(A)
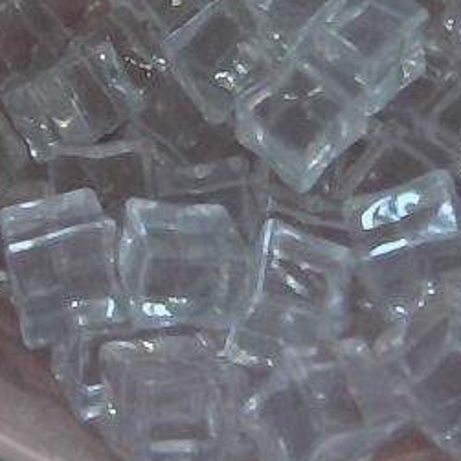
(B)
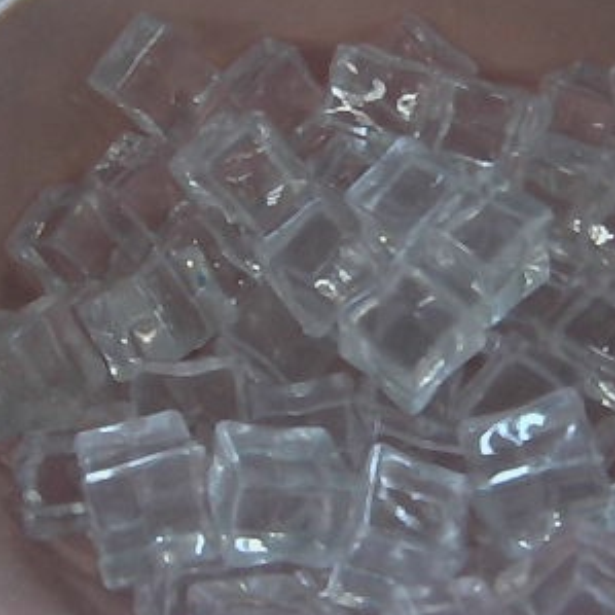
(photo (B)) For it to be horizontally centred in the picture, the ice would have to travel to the left.
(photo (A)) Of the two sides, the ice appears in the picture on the left.
